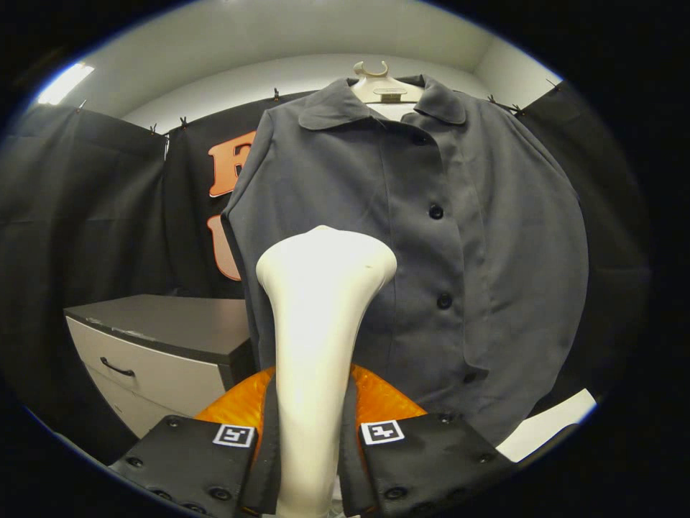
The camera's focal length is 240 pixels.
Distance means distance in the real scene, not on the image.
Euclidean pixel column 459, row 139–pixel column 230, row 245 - 0.30 m
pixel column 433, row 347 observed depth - 0.20 m
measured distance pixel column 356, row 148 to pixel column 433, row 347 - 0.25 m
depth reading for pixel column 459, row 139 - 0.23 m
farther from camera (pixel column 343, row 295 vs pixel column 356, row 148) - Pixel column 356, row 148
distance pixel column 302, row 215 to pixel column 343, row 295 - 0.14 m
